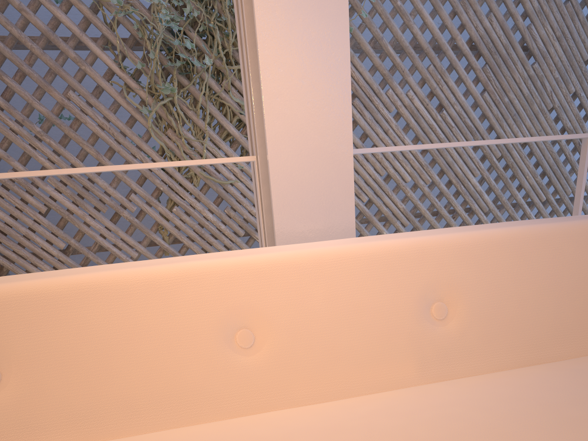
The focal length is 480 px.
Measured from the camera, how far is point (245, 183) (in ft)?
8.23

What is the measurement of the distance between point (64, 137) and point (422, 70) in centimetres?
171

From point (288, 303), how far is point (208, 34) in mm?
2102

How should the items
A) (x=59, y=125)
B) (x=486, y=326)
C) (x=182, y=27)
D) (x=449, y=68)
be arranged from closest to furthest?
(x=486, y=326) < (x=59, y=125) < (x=182, y=27) < (x=449, y=68)

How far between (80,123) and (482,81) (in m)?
2.00

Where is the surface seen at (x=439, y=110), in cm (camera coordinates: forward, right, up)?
(295, 76, 53)

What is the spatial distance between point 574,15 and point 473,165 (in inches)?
35.6

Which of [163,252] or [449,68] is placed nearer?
[163,252]

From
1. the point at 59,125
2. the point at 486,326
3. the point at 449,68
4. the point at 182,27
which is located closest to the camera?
the point at 486,326

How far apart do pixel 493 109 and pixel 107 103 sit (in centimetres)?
239

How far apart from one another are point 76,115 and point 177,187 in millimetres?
455

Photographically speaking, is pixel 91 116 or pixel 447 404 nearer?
pixel 447 404

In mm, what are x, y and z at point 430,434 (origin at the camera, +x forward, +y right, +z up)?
(359, 111, -163)

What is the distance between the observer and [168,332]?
0.47 meters

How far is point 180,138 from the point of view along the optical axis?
2407mm

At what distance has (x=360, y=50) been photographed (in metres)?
2.85

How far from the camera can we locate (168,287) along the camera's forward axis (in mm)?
490

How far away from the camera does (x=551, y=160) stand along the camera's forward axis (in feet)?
10.4

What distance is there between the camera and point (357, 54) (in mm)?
4120

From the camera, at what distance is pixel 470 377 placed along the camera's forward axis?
0.51 m

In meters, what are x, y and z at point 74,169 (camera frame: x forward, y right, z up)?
(0.91, -0.37, 0.08)

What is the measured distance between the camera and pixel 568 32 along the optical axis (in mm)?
3155

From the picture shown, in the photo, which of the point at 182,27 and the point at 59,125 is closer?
the point at 59,125
